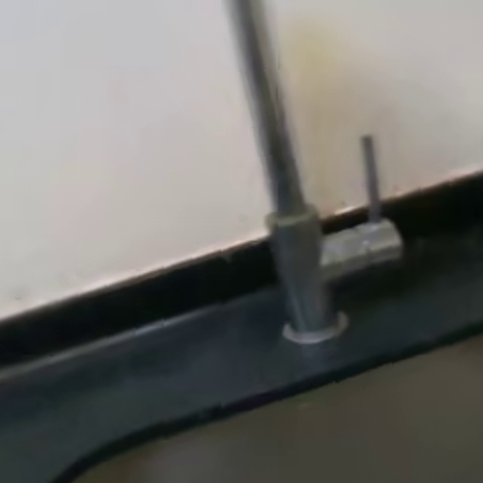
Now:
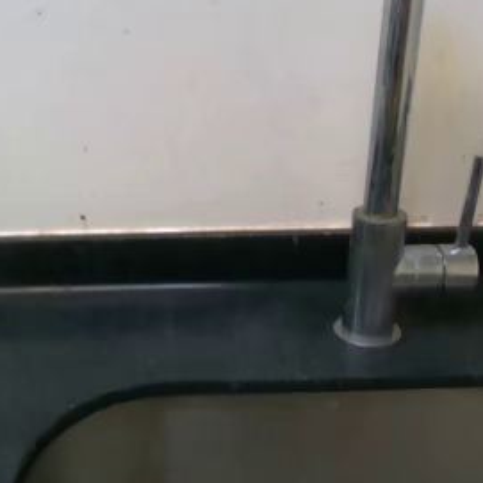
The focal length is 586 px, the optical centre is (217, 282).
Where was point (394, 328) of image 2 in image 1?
[340, 317]
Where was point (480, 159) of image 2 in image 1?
[366, 138]
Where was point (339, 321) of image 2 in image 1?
[287, 325]
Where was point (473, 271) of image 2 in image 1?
[395, 242]
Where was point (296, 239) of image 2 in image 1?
[228, 258]
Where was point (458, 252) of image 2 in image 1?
[377, 228]
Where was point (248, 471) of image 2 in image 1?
out of view
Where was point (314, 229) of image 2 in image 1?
[243, 242]
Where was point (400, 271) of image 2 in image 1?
[325, 262]
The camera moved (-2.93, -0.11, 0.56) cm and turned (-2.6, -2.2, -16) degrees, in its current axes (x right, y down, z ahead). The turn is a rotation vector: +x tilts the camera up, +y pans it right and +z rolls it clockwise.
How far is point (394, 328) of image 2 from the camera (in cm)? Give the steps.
In image 1: (340, 317)
Lens distortion: small
Without the rotation = (340, 317) rotated by (2.6, 2.2, 16) degrees = (352, 327)
Disparity in x = 352 - 394 = -42 px
Pixels from centre = 352 - 217 = 135 px
Depth = (focal length × move right - pixels from centre × move ahead) / disparity = (586 × (-2.93) - 135 × 0.56) / (-42) = (-1716.98 - 75.6) / (-42) = -1792.58 / (-42) = 42.7 cm
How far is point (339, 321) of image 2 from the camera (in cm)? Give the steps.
In image 1: (287, 325)
Lens distortion: small
Without the rotation = (287, 325) rotated by (2.6, 2.2, 16) degrees = (298, 320)
Disparity in x = 298 - 339 = -41 px
Pixels from centre = 298 - 217 = 81 px
Depth = (focal length × move right - pixels from centre × move ahead) / disparity = (586 × (-2.93) - 81 × 0.56) / (-41) = (-1716.98 - 45.36) / (-41) = -1762.34 / (-41) = 43.0 cm
